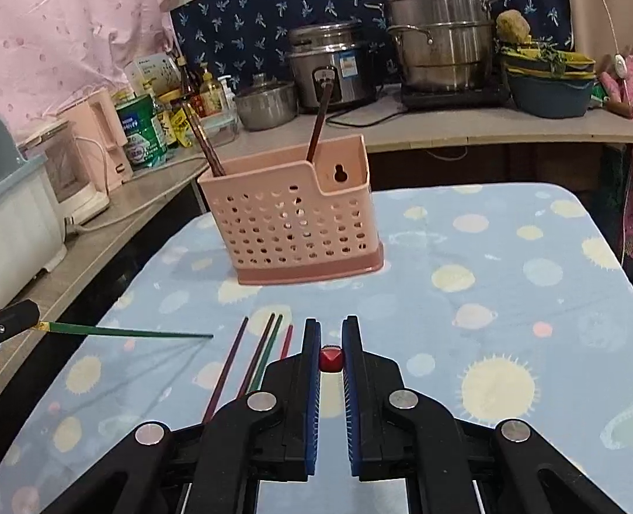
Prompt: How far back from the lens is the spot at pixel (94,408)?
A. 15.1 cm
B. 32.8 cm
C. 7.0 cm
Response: B.

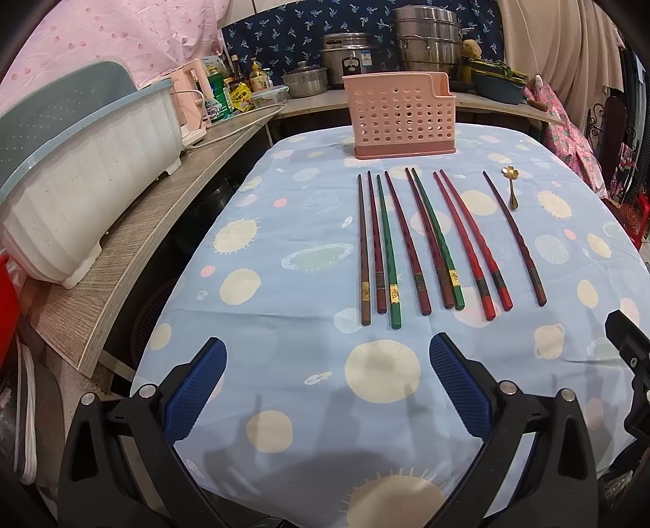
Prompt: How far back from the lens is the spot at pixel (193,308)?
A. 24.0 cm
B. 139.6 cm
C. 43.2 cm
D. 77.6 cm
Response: A.

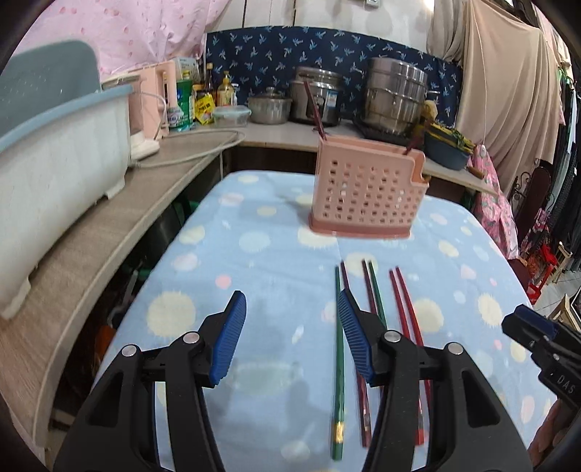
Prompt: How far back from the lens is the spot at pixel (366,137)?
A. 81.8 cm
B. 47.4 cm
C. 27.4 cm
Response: A.

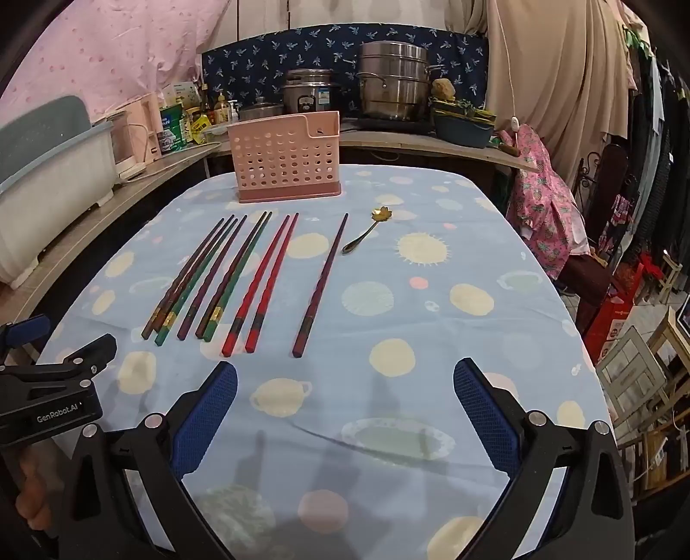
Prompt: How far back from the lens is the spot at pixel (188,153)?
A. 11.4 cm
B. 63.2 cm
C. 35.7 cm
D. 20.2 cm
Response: B.

